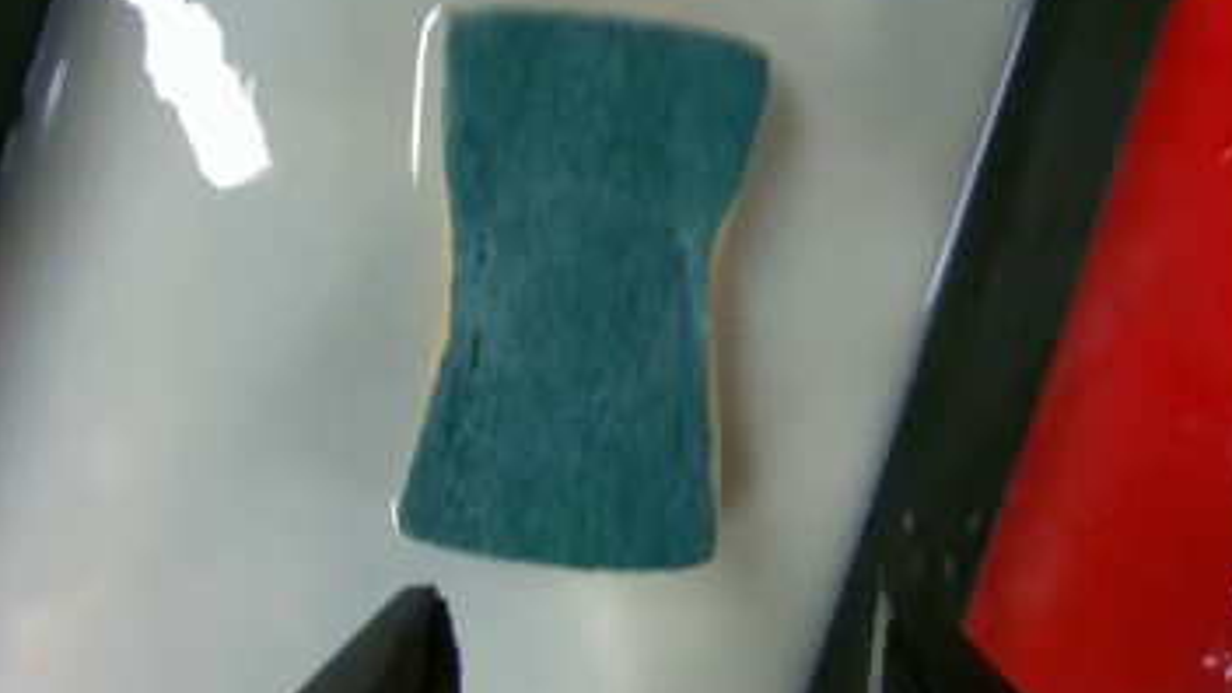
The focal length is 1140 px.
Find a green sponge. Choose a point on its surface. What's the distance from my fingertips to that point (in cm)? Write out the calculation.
Where the fingertips would meet: at (655, 647), depth: about 9.5 cm
Green sponge: at (607, 106), depth: about 18.3 cm
Forward = object depth - fingertip depth = 18.3 - 9.5 = 8.8 cm
Right of the fingertips: about -0.9 cm
Down from the fingertips: about -5.6 cm
Total distance = sqrt(forward^2 + right^2 + down^2) = sqrt(8.8^2 + (-0.9)^2 + (-5.6)^2) = 10.5 cm
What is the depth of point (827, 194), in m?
0.21
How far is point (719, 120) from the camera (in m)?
0.18
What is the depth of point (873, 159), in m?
0.21
